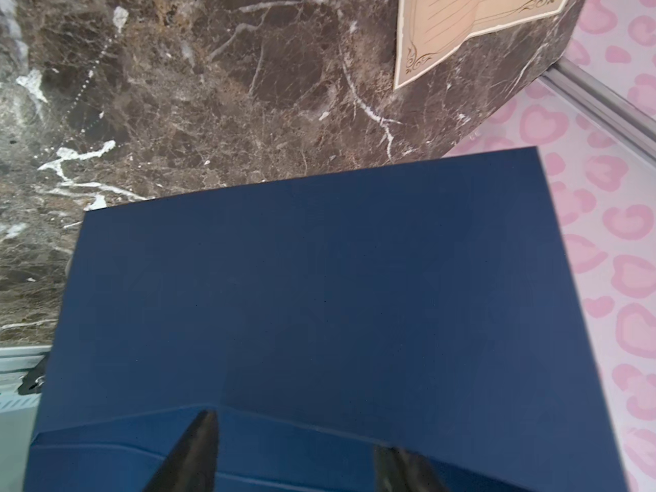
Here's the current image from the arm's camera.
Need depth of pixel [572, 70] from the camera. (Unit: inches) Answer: 23 in
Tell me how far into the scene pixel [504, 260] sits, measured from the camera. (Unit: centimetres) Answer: 9 cm
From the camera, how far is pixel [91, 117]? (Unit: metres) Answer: 0.19 m
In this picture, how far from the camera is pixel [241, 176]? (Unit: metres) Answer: 0.32 m
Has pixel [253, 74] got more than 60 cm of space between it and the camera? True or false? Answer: false
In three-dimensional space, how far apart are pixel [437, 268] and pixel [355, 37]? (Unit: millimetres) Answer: 242 mm
